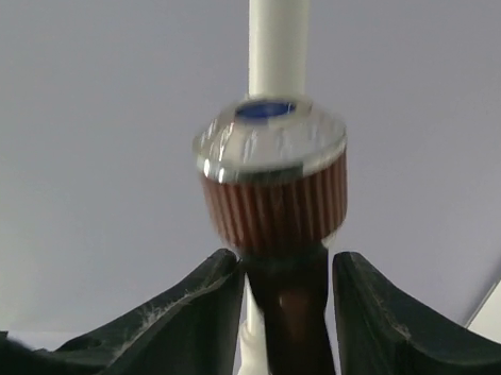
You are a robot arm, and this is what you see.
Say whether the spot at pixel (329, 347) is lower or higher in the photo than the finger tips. lower
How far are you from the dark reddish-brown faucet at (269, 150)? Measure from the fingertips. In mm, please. 54mm
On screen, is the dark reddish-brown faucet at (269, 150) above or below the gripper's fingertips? above
